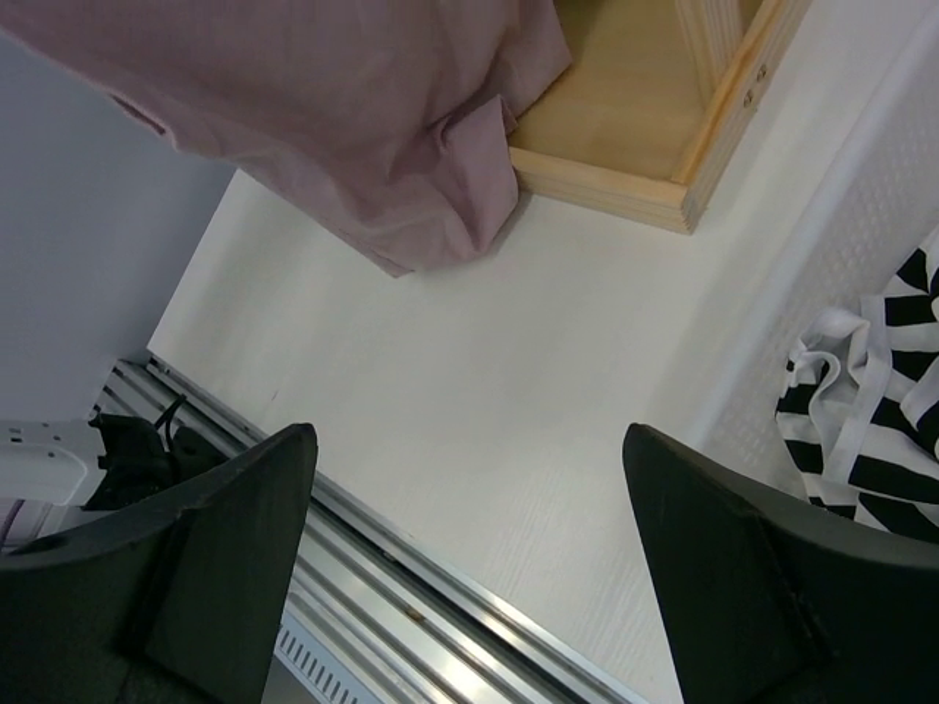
Right or left: which way to slide the gripper toward the striped garment at (x=859, y=404)?
Right
How far does the hand need to go straight ahead to be even with the striped garment at (x=859, y=404)?
4.4 inches
